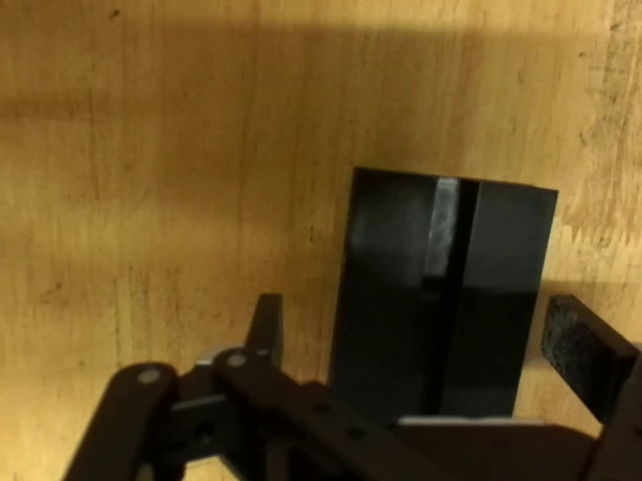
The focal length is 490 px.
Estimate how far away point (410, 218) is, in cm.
15.9
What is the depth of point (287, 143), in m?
0.162
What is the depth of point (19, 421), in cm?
17.9
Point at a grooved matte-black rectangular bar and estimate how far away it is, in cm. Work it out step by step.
Pixel: (446, 239)
Endpoints: (339, 289), (532, 313)
Size in pixels = √((532 − 339)² + (313 − 289)²) = 194 px
Real size ≈ 6.5 cm
Distance from the camera = focal length × real size / size in pixels = 490 × 6.5 / 194 = 16.4 cm
